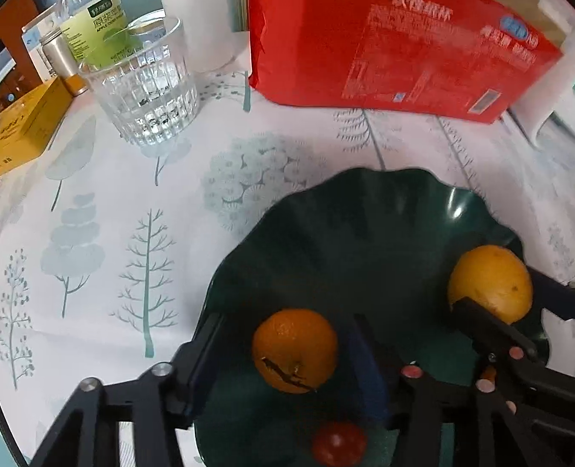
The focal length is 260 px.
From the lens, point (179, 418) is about 57 mm away.
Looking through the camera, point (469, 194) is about 146 mm away.
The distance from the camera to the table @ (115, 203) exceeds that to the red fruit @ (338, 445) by 74 mm.
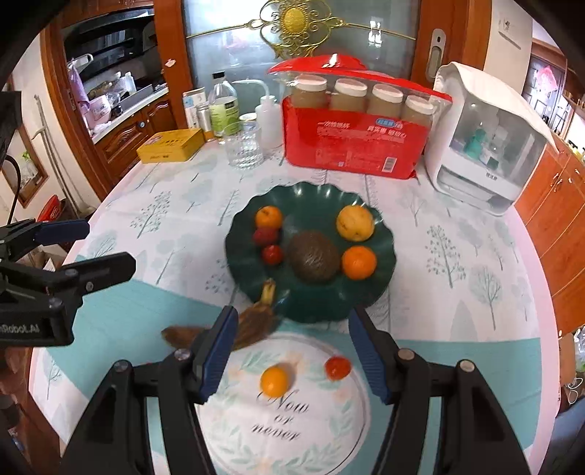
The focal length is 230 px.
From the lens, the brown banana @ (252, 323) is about 225 mm away.
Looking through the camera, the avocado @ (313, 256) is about 253 mm away.
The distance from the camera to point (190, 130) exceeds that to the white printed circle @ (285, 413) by 297 mm.
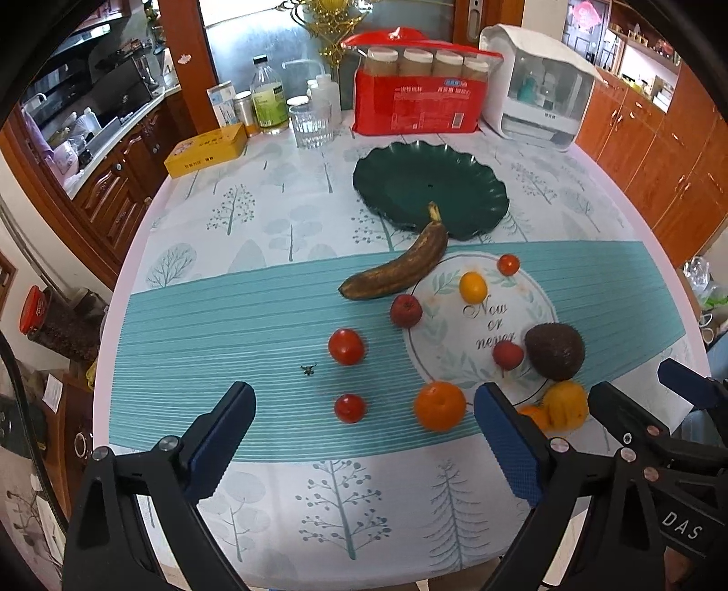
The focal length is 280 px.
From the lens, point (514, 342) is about 283 mm away.
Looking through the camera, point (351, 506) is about 210 mm away.
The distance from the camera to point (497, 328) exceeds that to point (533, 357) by 44 mm.
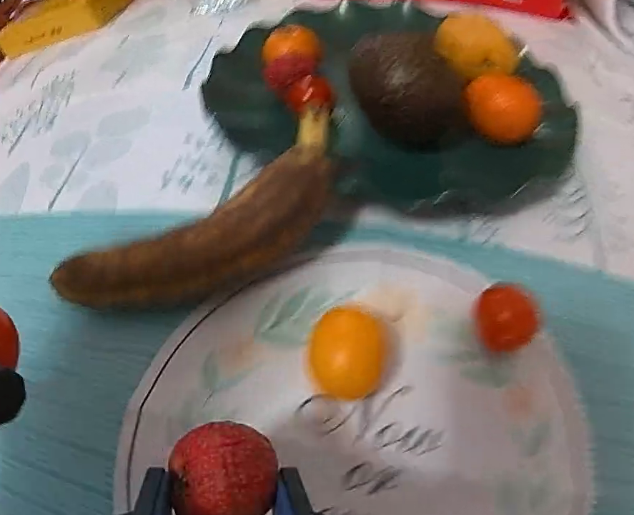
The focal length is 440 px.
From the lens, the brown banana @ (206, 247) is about 177 mm away.
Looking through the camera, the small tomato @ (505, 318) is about 163 mm away.
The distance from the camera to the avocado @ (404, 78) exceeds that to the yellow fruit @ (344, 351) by 54 mm.
